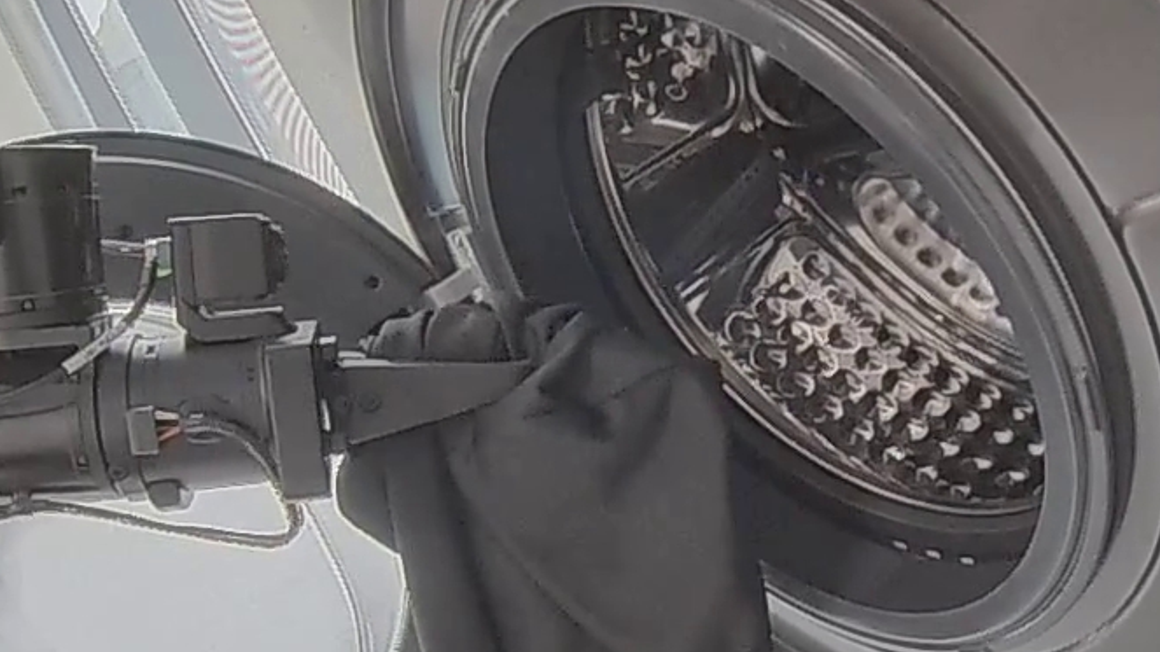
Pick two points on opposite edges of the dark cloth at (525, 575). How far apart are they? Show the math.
Real size ≈ 12.9 cm
Endpoints: (409, 602), (740, 528)
Size in the image = √((740 − 409)² + (602 − 528)²) = 339 px
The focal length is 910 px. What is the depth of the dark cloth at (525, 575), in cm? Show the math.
Depth = focal length × real size ÷ size in the image = 910 × 12.9 ÷ 339 = 34.6 cm
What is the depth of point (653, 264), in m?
0.528
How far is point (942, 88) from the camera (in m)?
0.220
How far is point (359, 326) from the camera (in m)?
0.453
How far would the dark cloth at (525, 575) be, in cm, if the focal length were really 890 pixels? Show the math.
Depth = focal length × real size ÷ size in the image = 890 × 12.9 ÷ 339 = 33.9 cm
